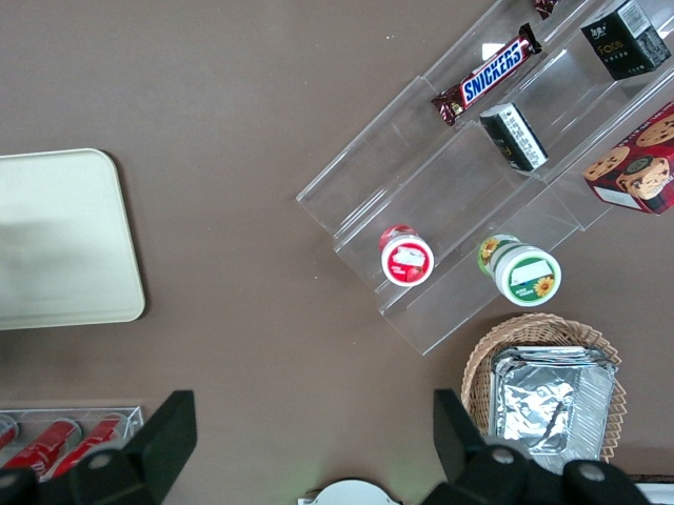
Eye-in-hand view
Operator: Checking: how far is pixel [349, 388] from my camera right now? Give it in mm. Roughly is fine. Tell me briefly.
Robot: The camera is separated from pixel [349, 388] by 663 millimetres.
Operator: So is pixel [507, 187] further from the camera than 900 millimetres, would you say? (Y/N)
Robot: N
Operator: Quick one: depth of pixel [500, 301]? Give it in mm. Roughly is fine. Tell me briefly.
Robot: The distance from the camera to pixel [500, 301] is 619 millimetres.
Operator: Pixel [507, 187] from pixel [480, 183], distance? Give it in mm. Roughly is fine. Answer in a sentence.
Robot: Measured in 3D, the distance from pixel [507, 187] to pixel [480, 183] is 36 millimetres.
Operator: What's the as-the-crow-flies distance from pixel [500, 301] to pixel [349, 388]? Give it in mm. Roughly is fine. Answer in a sentence.
Robot: Measured point to point, pixel [500, 301] and pixel [349, 388] are 270 millimetres apart.
Operator: Taking depth into account, what's the distance between pixel [149, 328] and pixel [180, 135]? Give it in mm. Roughly is fine. Answer in a sentence.
Robot: A straight line from pixel [149, 328] to pixel [180, 135] would be 299 millimetres long.
Operator: Pixel [480, 183] closer than 1000 millimetres to the lens? (Y/N)
Robot: Y
Operator: Depth reading at pixel [149, 328]? Give it in mm. Roughly is fine. Tell me briefly.
Robot: The depth of pixel [149, 328] is 646 millimetres.
